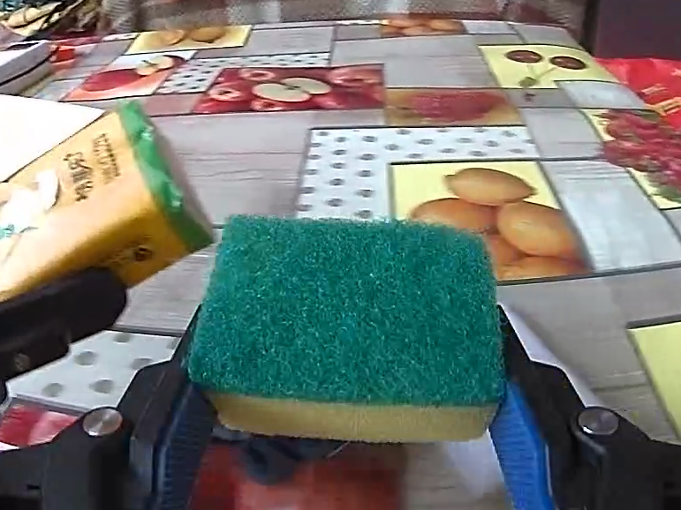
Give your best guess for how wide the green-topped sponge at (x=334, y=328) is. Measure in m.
0.058m

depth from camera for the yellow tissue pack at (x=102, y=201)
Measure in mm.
133mm

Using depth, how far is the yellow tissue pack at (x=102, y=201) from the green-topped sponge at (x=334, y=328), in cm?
7.5cm

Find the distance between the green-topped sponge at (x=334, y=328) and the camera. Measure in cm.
9.8cm

